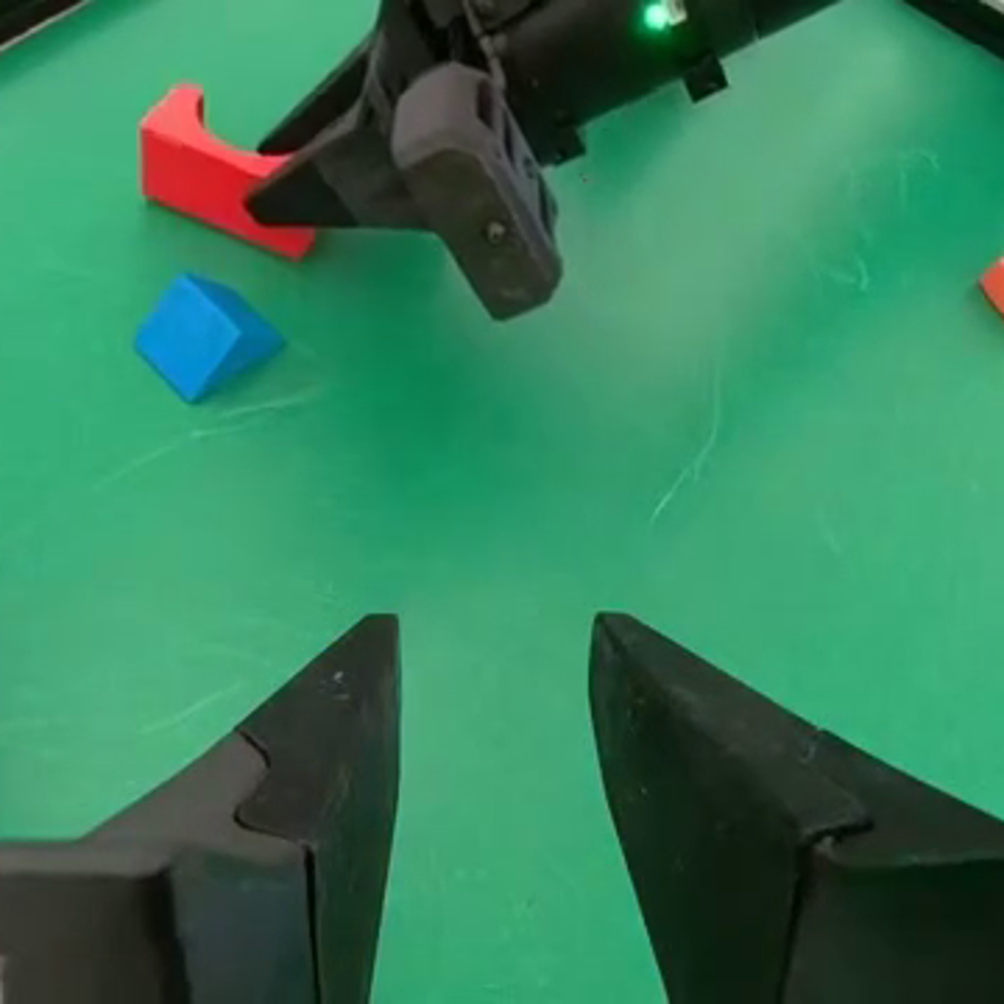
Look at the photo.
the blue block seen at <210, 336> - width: 3.4 cm
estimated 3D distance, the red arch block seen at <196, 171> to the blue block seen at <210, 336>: 6.4 cm
